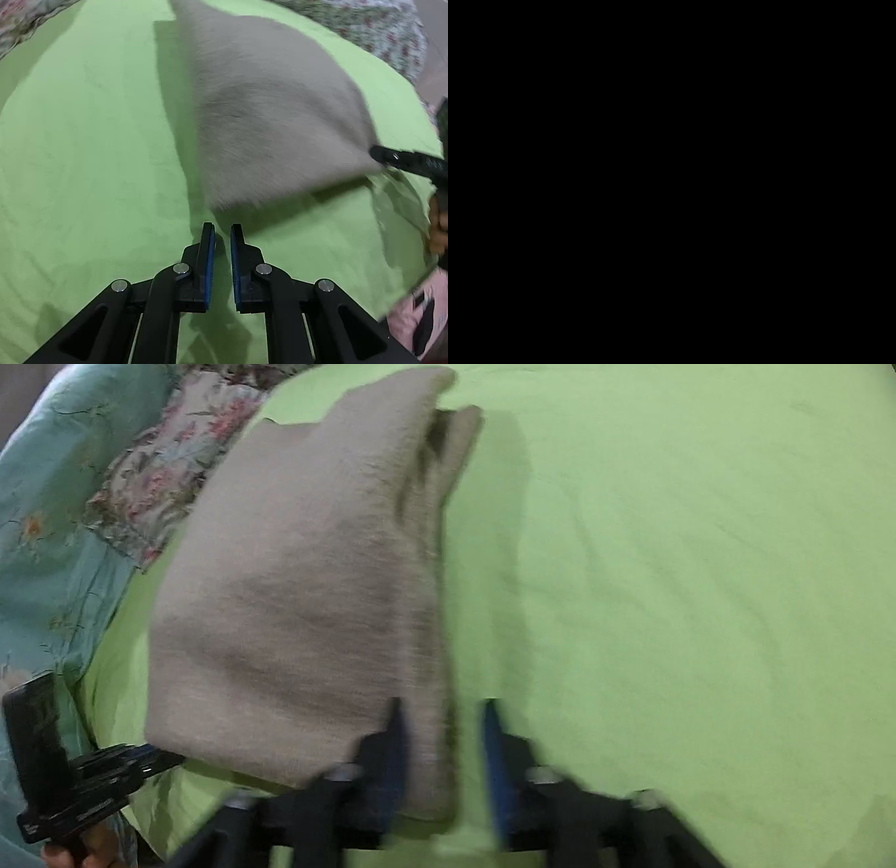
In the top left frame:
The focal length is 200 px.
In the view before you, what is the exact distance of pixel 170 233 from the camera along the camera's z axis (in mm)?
122

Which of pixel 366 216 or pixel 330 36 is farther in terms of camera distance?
pixel 330 36

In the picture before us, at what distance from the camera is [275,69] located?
0.135 m

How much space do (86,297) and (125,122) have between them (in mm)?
135

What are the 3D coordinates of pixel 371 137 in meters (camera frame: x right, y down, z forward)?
(0.166, -0.049, 0.181)

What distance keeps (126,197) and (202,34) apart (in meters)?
0.139

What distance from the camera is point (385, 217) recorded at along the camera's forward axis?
0.629 ft

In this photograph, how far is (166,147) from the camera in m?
0.149

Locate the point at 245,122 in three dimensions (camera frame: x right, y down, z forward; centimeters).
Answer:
(1.3, -3.8, 12.4)

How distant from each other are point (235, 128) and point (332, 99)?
0.329 ft

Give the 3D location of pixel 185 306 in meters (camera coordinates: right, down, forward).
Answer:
(-0.014, 0.046, 0.064)

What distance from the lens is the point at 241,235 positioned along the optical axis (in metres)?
0.106

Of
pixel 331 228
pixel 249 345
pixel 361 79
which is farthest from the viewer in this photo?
pixel 361 79

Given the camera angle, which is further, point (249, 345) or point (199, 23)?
point (199, 23)

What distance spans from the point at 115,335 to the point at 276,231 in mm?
123

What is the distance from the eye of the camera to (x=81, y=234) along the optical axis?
0.339ft

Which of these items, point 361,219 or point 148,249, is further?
point 361,219

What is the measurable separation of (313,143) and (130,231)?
0.136m

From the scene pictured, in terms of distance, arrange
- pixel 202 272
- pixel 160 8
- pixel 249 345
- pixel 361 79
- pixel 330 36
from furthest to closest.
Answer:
pixel 330 36 > pixel 361 79 > pixel 160 8 > pixel 249 345 > pixel 202 272

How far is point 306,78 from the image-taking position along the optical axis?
5.66 inches

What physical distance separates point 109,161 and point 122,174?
0.052 feet

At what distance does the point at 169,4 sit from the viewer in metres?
0.262

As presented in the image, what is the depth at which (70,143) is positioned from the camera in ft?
0.414
